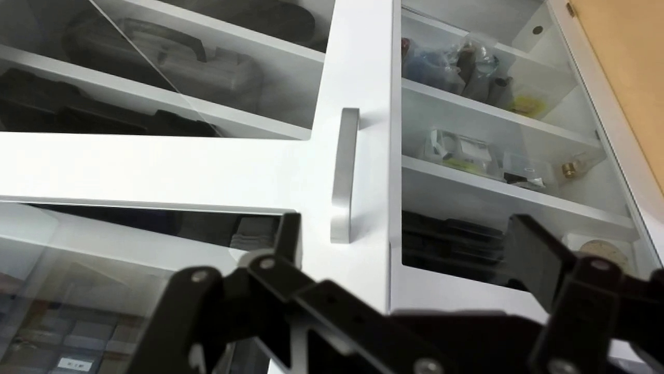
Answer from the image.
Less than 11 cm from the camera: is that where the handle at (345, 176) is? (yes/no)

no

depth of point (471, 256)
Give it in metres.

0.730 m

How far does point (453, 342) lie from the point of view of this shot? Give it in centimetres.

8.6 cm

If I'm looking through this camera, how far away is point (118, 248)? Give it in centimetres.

41.5 cm

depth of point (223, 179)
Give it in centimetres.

28.3 cm

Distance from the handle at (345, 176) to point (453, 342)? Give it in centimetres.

16.6 cm

